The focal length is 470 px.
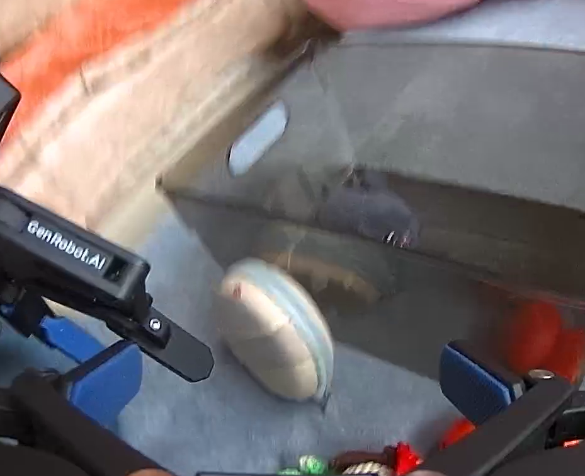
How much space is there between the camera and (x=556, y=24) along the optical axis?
0.550m

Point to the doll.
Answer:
[363,466]

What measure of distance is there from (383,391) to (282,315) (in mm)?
101

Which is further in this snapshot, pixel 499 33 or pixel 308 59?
pixel 499 33

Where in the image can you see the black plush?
(369,207)

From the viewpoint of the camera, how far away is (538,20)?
1.879 feet

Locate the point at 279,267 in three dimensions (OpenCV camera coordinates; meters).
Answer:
(-0.009, 0.020, 0.315)

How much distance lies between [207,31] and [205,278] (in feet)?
2.120

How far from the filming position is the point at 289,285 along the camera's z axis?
287 millimetres

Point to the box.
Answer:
(444, 113)

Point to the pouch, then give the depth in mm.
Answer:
(274, 333), 286 mm

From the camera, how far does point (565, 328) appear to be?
0.650 feet

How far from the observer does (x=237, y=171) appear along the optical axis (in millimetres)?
370

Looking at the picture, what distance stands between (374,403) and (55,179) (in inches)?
25.49

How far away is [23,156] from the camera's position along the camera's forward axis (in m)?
0.669

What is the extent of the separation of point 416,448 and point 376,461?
5.0 centimetres

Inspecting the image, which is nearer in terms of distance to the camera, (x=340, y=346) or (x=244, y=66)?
(x=340, y=346)

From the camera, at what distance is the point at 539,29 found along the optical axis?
55.6 centimetres

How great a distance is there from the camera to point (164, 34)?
0.822m

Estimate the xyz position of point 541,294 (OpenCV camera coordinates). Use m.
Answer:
(0.106, 0.024, 0.182)

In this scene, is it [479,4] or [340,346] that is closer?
[340,346]
